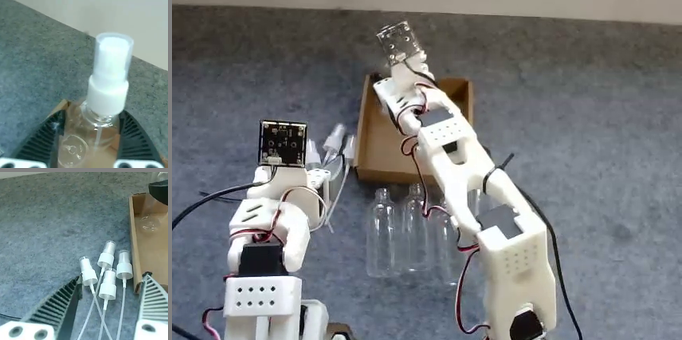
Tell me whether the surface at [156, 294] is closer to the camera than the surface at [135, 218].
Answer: yes
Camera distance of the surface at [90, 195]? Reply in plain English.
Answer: Maybe 335 mm.
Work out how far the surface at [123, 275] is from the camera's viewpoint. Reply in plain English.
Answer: About 217 mm.
